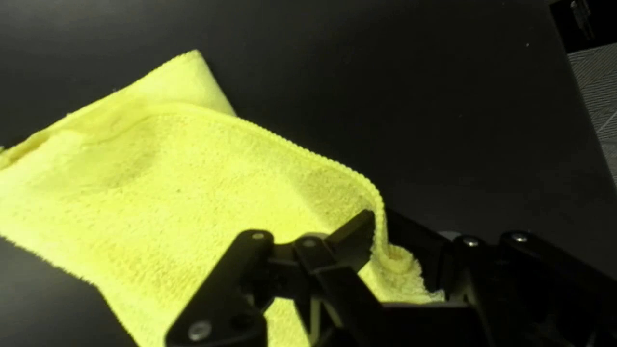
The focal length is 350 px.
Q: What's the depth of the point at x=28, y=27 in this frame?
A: Roughly 19.8 cm from the viewpoint.
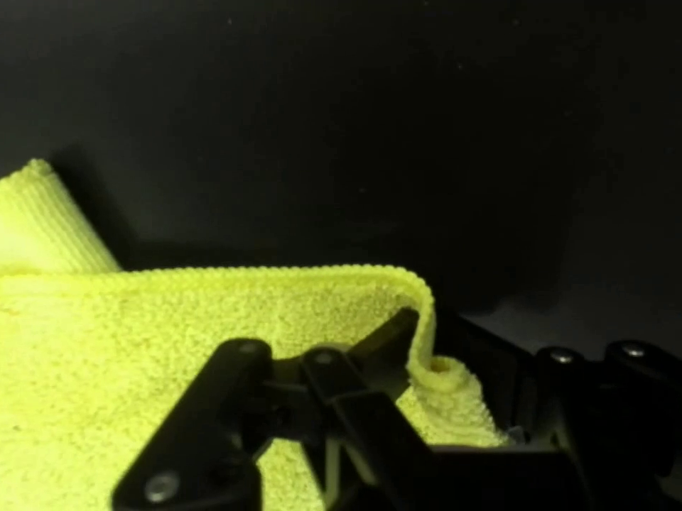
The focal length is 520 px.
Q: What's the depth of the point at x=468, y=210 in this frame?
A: Roughly 15.6 cm from the viewpoint.
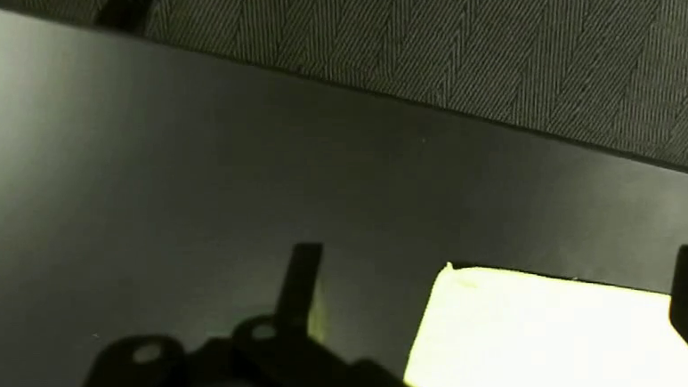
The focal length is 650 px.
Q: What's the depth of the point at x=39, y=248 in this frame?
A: Roughly 46.8 cm from the viewpoint.
